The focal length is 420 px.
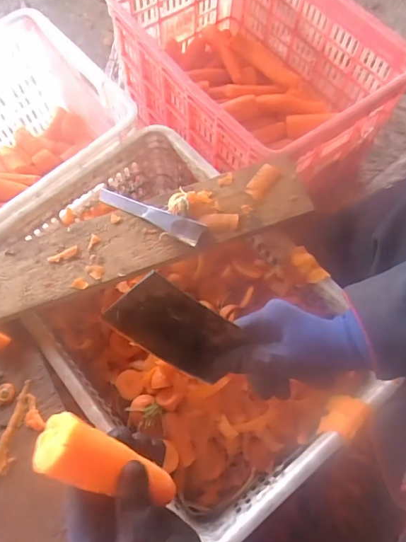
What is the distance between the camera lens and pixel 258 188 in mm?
599

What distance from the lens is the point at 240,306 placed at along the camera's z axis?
0.635 meters

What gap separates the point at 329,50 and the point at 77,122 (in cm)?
56.3

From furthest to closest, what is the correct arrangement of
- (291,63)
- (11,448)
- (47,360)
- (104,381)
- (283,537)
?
(291,63), (283,537), (104,381), (47,360), (11,448)

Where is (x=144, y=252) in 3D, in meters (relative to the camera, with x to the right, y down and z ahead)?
(-0.080, -0.025, 0.563)

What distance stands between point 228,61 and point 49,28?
44.8 cm

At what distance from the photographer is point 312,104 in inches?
36.07

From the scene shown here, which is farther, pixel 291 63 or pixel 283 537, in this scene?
pixel 291 63

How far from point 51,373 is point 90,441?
289mm

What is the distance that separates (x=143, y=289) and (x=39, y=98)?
2.543 ft

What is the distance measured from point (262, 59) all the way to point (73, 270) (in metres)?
0.713

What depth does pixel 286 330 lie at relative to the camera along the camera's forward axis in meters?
0.389

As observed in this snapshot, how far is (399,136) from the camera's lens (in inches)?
40.39

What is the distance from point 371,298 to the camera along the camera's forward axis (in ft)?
1.325

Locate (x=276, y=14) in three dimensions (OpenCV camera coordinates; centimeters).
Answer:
(15.9, -56.2, 93.0)

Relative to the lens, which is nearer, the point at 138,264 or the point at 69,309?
the point at 138,264

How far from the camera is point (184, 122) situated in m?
0.815

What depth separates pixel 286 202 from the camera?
1.959ft

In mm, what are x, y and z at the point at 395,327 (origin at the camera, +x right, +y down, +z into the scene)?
(169, 50, 378)

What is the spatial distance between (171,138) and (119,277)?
10.16 inches

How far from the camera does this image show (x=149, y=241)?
0.569 m

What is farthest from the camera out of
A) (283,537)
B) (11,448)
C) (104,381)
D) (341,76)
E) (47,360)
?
(341,76)

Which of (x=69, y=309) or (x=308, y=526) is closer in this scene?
(x=69, y=309)
